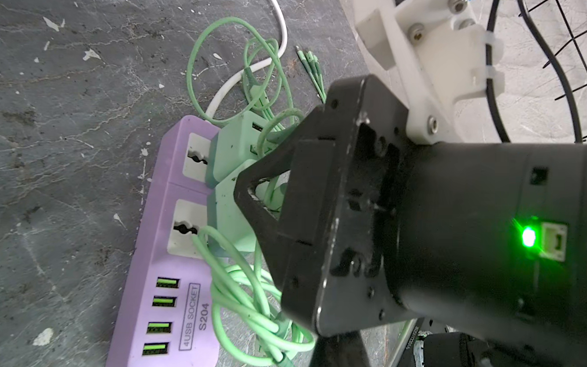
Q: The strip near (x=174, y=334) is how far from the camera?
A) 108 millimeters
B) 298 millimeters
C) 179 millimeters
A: C)
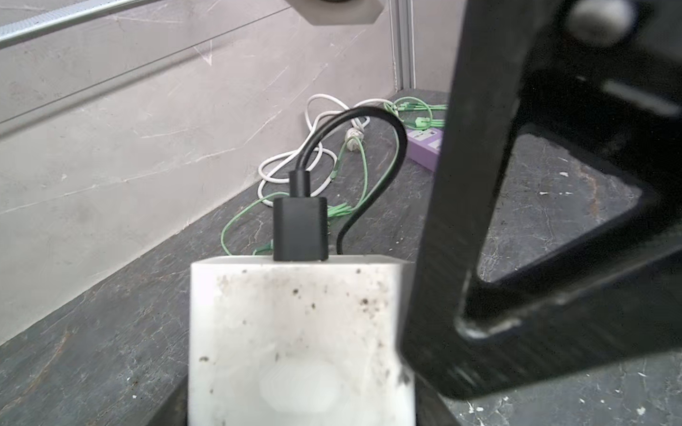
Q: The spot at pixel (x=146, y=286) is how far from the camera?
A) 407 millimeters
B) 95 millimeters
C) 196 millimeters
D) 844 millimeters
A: A)
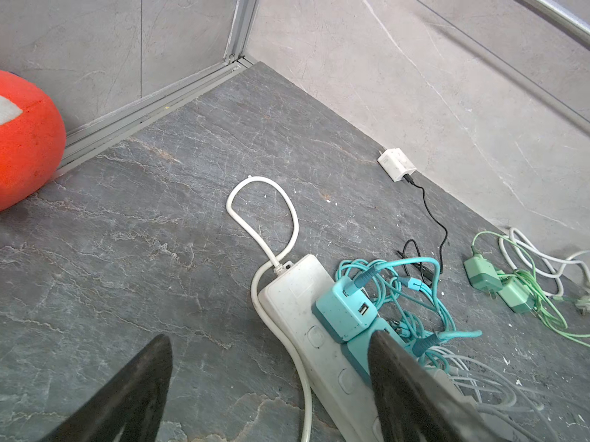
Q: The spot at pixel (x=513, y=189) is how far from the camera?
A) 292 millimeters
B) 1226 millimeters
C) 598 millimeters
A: C)
